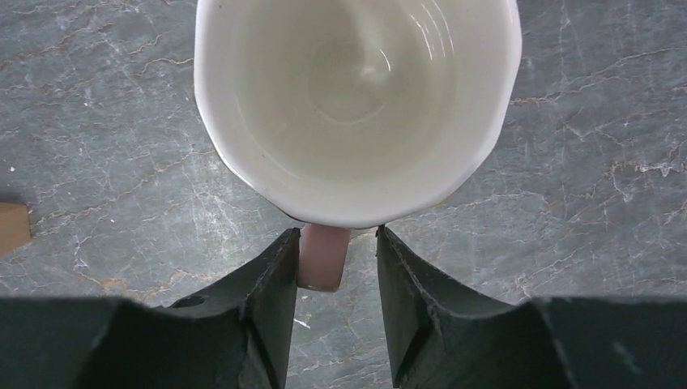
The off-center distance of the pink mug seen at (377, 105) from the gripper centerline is 0.013 m to the right.
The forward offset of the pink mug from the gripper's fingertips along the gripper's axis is 0.013 m.
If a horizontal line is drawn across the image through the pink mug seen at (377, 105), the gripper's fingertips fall below it.
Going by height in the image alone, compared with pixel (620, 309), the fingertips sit higher.
